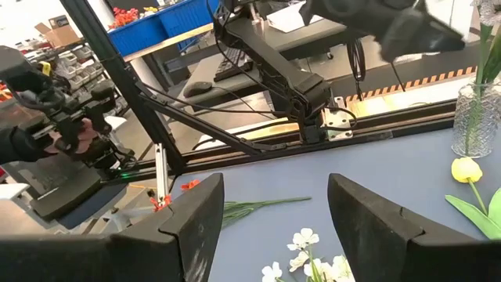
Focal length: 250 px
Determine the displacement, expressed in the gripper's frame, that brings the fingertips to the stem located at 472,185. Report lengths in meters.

right 0.318, down 0.136, forward 0.235

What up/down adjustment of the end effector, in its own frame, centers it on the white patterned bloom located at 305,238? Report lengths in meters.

down 0.195

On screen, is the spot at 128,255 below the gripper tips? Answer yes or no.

Yes.

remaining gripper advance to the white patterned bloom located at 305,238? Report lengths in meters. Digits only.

0.189

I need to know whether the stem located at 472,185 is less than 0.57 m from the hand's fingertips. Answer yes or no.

Yes.

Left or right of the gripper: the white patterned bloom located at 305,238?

right

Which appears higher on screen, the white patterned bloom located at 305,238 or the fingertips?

The fingertips.

